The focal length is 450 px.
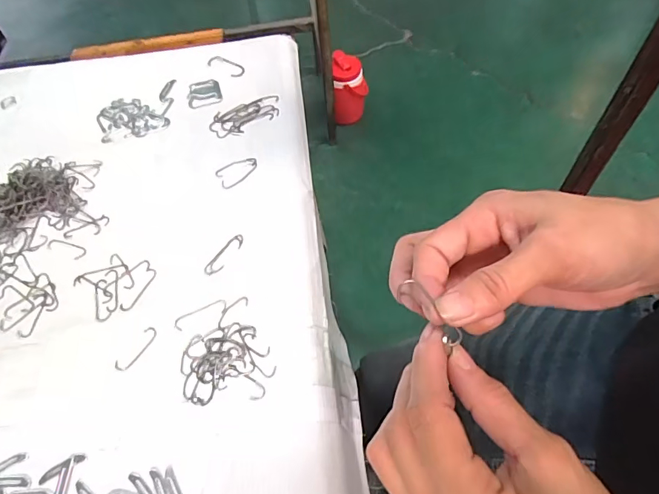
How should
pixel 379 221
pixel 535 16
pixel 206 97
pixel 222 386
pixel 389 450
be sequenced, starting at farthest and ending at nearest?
pixel 535 16
pixel 379 221
pixel 206 97
pixel 222 386
pixel 389 450

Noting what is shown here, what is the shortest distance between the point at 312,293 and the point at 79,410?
0.194m

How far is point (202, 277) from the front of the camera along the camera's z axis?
386mm

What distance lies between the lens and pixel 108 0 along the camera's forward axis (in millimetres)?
1560

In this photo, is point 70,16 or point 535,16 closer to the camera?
point 70,16

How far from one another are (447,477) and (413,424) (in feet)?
0.072

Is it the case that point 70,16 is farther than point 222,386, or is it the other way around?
point 70,16

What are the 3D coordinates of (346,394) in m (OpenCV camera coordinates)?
(0.015, 0.125, 0.383)

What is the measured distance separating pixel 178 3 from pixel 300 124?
1559 millimetres

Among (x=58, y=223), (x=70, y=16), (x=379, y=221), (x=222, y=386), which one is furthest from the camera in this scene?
(x=70, y=16)

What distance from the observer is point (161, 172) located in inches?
17.56

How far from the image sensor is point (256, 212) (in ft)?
1.366

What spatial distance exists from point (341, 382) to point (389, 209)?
1.039 meters

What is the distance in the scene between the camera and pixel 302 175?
0.447m

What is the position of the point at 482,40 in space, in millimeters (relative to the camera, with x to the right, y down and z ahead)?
(621, -840, 1838)

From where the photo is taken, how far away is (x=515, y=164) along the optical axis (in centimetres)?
156.3

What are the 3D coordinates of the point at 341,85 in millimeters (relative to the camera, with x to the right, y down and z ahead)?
(36, -494, 1385)

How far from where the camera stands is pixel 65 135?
48.0 centimetres

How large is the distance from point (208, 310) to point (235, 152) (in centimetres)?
17.1

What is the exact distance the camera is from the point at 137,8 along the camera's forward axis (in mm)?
1633

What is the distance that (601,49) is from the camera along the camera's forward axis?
204.2 centimetres

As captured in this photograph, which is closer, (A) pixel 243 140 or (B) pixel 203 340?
(B) pixel 203 340

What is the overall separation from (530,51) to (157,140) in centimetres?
196.0
